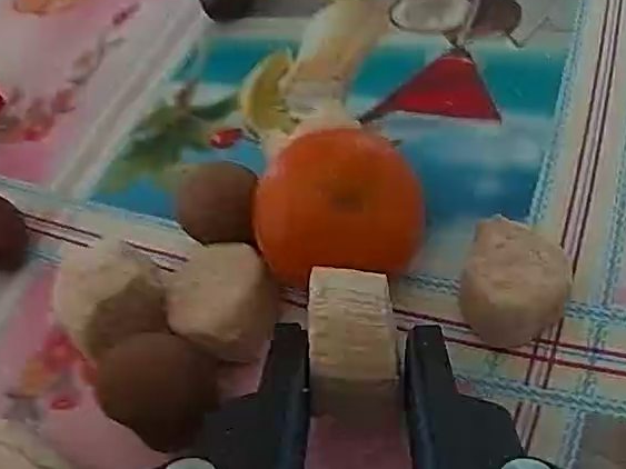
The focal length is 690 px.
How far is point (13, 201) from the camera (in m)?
0.199
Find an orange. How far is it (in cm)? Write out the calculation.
Pixel: (339, 208)
Endpoints: (252, 213), (421, 192)
Size in the image = √((421 - 252)² + (213 - 192)²) = 170 px
True size ≈ 3.6 cm
Distance = focal length × true size / size in the image = 690 × 3.6 / 170 = 14.6 cm
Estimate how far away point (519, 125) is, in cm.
16.9
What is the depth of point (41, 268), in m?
0.177
